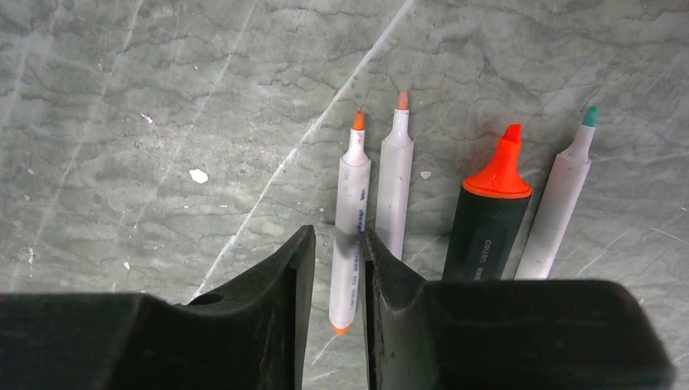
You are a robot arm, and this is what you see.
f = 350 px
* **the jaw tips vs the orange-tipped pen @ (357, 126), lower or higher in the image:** lower
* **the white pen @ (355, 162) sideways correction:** right by 0.7 centimeters
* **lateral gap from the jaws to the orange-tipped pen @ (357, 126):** right by 0.8 centimeters
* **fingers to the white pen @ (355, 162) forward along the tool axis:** 1.7 centimeters
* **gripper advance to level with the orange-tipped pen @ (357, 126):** 2.5 centimeters
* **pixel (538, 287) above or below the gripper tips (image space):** below
